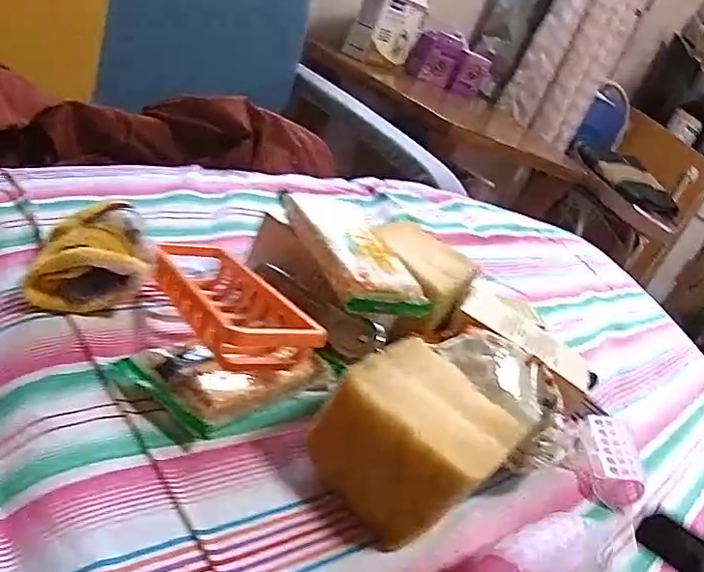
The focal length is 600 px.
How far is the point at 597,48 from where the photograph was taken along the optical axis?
154.2 centimetres

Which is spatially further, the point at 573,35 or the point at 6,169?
the point at 573,35

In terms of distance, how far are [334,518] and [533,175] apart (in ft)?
4.499

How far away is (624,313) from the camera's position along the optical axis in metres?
0.694

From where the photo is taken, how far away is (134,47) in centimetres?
88.0

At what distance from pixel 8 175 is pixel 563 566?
1.475ft

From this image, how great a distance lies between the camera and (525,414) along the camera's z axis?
295mm

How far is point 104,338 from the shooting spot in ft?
0.930

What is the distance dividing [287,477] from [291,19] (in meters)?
0.979

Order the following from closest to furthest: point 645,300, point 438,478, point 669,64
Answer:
point 438,478, point 645,300, point 669,64

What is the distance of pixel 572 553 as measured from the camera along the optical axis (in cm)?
25.8

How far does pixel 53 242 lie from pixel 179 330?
0.085m

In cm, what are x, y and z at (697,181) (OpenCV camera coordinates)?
(131.1, -48.5, 197.9)

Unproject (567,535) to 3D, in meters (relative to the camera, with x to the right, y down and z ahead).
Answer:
(0.110, 0.114, 0.261)

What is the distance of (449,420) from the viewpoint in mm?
245

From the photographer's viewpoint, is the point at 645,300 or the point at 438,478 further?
the point at 645,300

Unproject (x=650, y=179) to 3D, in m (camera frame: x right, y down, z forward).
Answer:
(1.056, -0.439, 1.913)

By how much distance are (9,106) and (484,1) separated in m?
1.518

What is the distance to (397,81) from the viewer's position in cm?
127.1

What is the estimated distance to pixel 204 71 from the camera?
3.190ft

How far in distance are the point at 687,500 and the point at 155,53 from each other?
94.3 cm

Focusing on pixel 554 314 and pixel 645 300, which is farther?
pixel 645 300

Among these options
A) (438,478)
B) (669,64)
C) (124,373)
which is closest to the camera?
(438,478)
